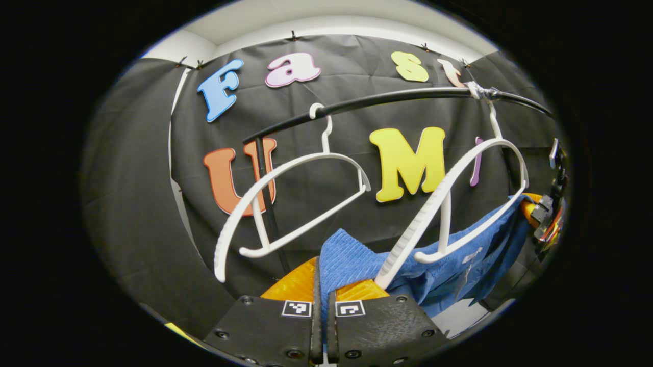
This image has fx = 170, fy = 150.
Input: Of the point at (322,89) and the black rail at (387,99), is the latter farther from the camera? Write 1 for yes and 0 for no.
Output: 0
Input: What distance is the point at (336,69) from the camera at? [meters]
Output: The point at (336,69) sits about 0.465 m away.
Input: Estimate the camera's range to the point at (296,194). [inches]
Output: Depth: 20.4 in.
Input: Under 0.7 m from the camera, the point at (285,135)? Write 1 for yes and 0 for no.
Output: 1
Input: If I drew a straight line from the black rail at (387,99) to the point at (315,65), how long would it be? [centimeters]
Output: 51.4 cm
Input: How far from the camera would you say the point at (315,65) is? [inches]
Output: The point at (315,65) sits about 18.1 in away.
